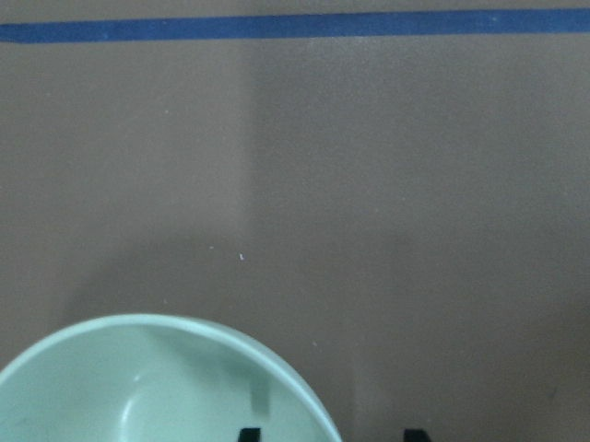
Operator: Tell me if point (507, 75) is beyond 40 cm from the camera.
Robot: no
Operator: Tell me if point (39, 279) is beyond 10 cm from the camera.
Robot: yes
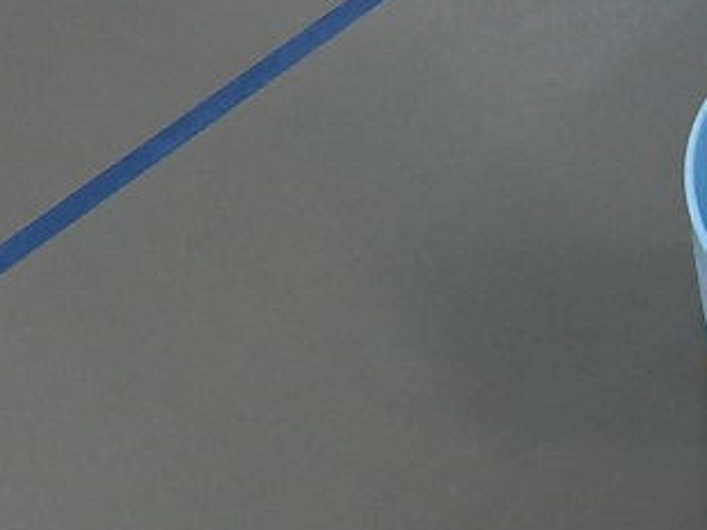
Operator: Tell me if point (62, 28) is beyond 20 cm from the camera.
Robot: yes
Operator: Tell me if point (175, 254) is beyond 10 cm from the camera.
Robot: yes
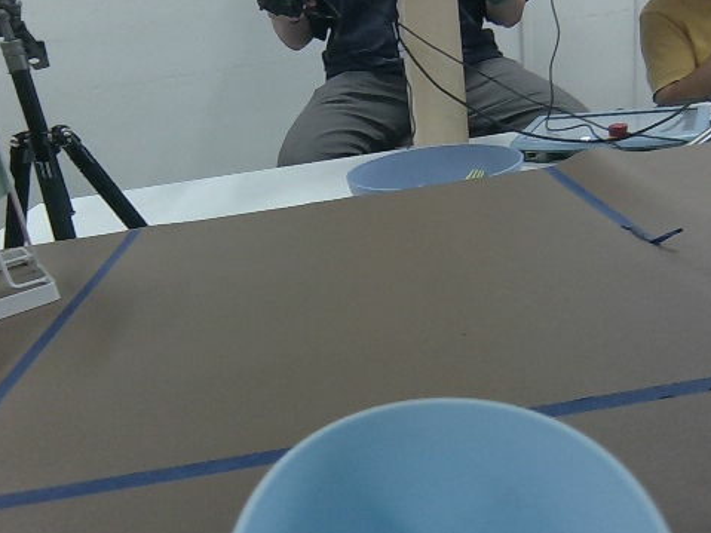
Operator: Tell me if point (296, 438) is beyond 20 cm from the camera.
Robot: yes
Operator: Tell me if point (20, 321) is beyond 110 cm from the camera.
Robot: no
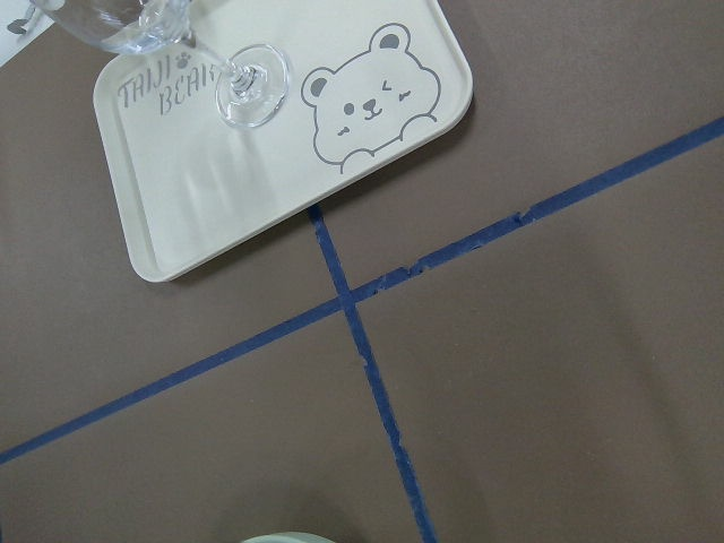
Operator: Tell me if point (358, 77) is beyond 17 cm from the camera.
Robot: yes
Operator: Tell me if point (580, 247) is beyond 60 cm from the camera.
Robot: no
